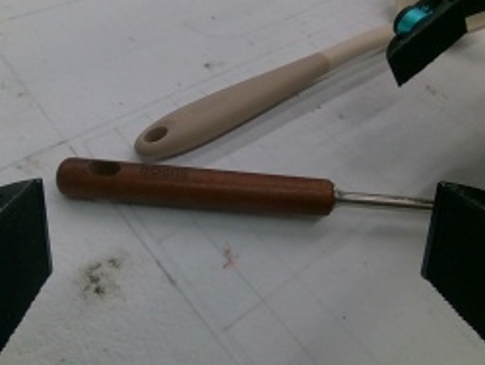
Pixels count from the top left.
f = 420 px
Estimate the distance from the camera to the handle at x=121, y=181.
~19.1 cm

Jaw opening for the handle at x=121, y=181?
~1.8 cm

How much length does the handle at x=121, y=181 have?
~12.6 cm

For the log: distance between the beige ladle at x=216, y=113 and the handle at x=121, y=181?
~6.6 cm

Depth estimate for the beige ladle, please.
~22.4 cm

